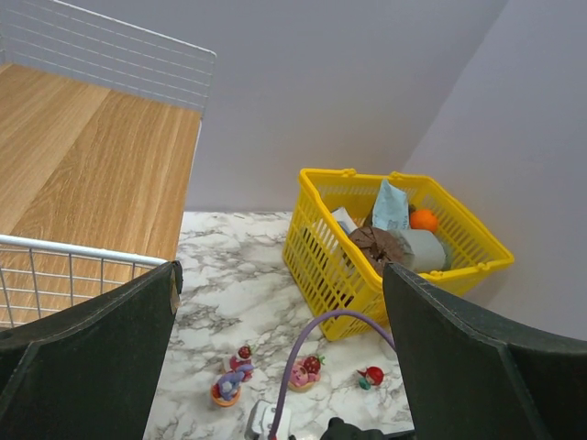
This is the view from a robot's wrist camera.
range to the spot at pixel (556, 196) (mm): 771
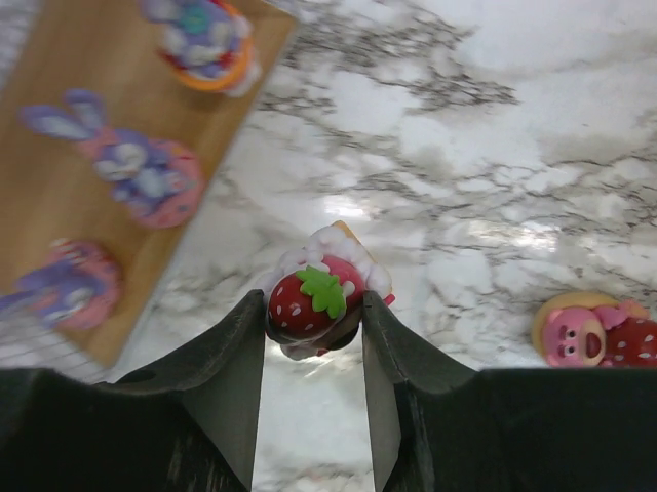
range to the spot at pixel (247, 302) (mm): 130
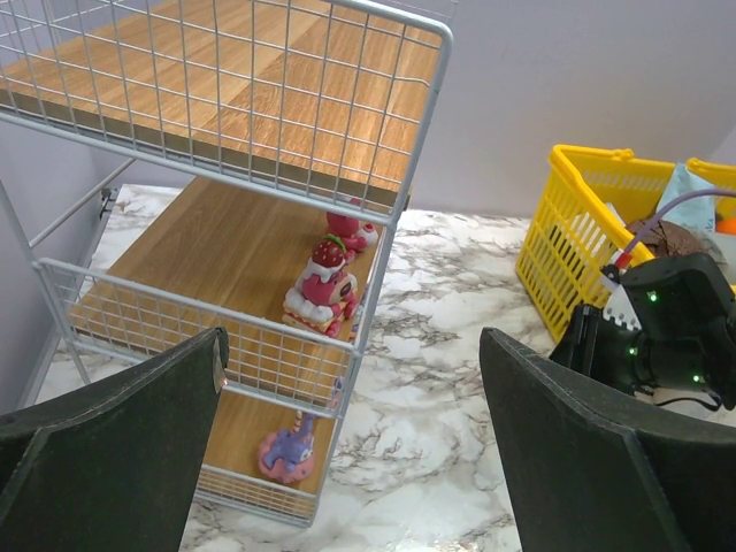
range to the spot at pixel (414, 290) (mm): 757
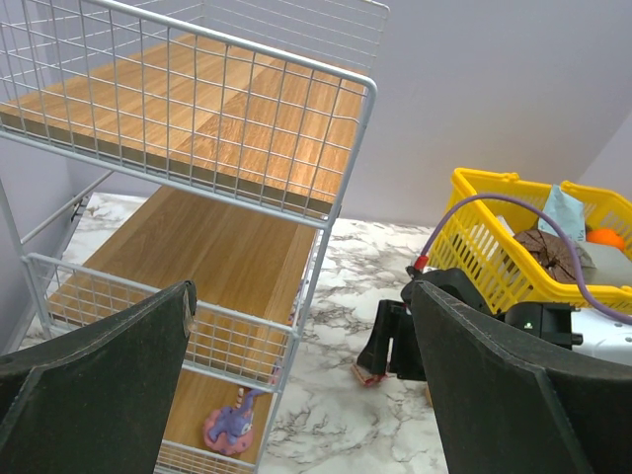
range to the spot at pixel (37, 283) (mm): 276
